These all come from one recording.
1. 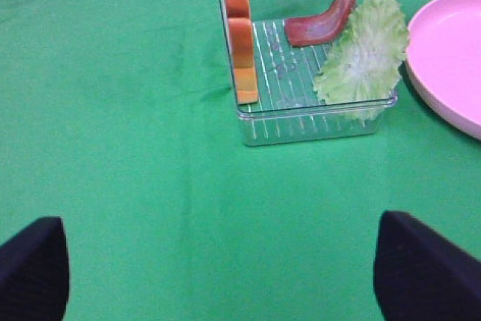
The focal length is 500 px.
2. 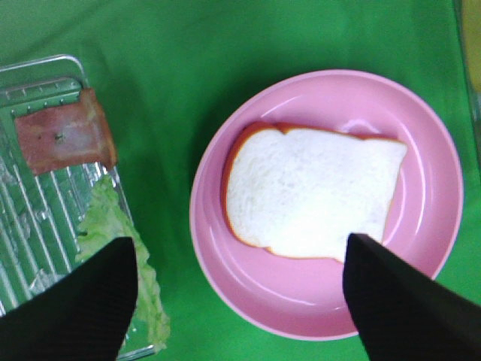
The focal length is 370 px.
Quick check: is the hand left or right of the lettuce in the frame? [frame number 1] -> left
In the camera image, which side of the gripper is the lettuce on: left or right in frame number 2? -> left
